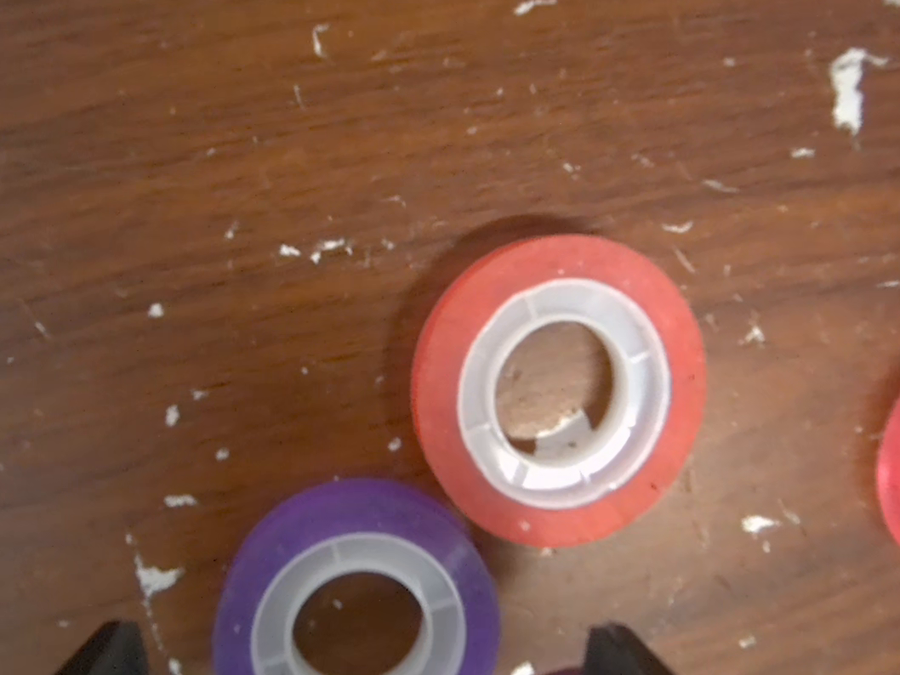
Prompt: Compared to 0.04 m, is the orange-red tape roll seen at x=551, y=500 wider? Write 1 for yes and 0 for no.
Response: 1

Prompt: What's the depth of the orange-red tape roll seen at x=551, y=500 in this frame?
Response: ~10.6 cm

